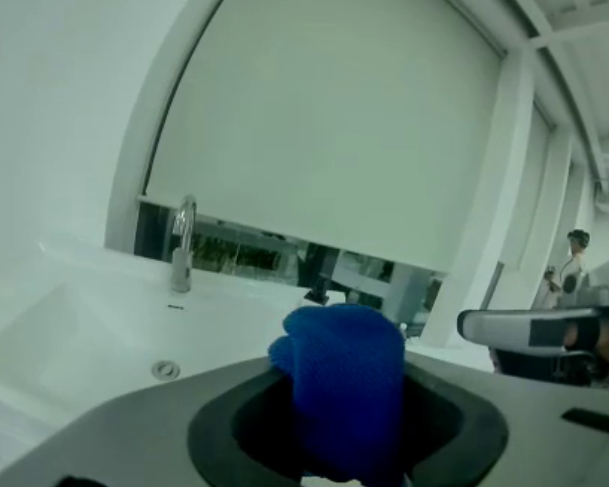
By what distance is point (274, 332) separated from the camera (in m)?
0.554

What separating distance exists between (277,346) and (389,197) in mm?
941

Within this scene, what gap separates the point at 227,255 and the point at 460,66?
1.687m

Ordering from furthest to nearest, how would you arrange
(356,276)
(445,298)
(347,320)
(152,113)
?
(356,276) > (445,298) > (152,113) > (347,320)

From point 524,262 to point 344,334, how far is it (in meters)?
2.191

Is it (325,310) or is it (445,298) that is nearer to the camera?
(325,310)

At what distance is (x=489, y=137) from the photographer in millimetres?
988

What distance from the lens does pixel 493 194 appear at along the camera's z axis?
3.129 feet

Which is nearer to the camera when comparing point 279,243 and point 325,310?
point 325,310

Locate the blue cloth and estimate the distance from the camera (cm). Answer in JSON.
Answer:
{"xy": [343, 387], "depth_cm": 7.2}

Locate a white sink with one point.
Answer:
(54,313)

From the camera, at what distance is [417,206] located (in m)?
0.964

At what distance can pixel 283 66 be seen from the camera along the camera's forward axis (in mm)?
703

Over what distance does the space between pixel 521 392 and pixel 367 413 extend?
0.056 metres

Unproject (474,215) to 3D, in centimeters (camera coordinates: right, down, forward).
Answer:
(94.7, -16.3, 104.4)

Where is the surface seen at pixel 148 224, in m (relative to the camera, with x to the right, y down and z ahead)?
(-0.636, -0.077, 0.840)

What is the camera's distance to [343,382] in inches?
2.87

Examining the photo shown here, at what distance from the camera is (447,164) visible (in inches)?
37.63

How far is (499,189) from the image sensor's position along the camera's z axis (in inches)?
36.51
